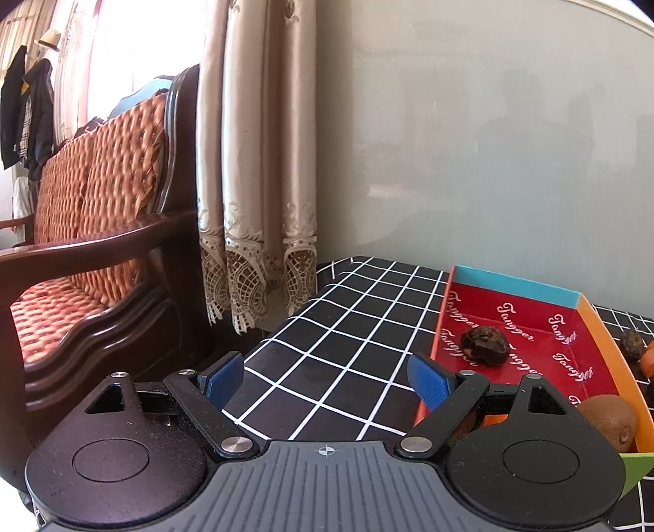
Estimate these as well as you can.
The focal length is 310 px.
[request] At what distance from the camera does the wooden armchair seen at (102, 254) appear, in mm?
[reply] 373
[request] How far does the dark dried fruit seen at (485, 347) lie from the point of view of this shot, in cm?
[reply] 23.2
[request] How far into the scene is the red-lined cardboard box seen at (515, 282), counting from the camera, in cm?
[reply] 29.5
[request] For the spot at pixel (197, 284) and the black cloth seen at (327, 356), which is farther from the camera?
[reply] spot at pixel (197, 284)
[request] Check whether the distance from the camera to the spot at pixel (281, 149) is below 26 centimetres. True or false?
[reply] False.
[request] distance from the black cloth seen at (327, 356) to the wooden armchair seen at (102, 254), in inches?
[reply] 14.8
